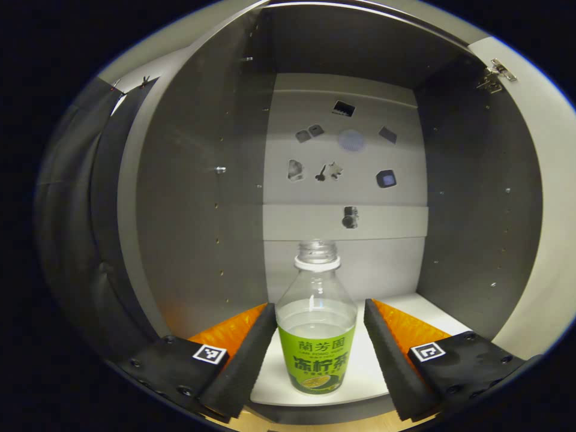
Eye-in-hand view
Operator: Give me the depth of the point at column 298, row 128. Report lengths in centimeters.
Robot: 34.5 centimeters
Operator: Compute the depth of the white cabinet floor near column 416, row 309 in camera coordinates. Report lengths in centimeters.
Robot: 27.7 centimeters
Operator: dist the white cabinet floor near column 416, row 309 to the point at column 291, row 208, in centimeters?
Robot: 34.0 centimeters
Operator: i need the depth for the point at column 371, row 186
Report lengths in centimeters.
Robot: 33.3 centimeters
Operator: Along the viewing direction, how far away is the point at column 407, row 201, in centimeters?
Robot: 32.6 centimeters
